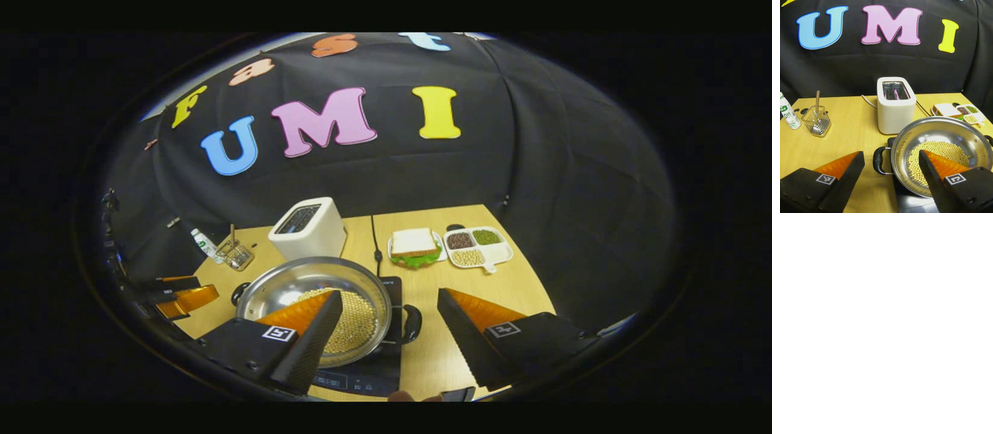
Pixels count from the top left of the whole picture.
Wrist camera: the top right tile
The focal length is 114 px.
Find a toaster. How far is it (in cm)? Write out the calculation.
Location: (895, 106)
Edge pixels: (876, 105), (915, 106)
Size in pixels = √((915 - 876)² + (106 - 105)²) = 39 px
Physical size ≈ 11.6 cm
Depth = focal length · physical size / size in pixels = 114 · 11.6 / 39 = 33.9 cm
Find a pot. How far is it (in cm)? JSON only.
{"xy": [941, 148], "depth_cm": 28.7}
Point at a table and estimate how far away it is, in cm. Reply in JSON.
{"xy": [841, 137], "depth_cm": 38.7}
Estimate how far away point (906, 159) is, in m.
0.259
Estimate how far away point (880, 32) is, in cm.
54.6
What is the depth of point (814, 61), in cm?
56.1
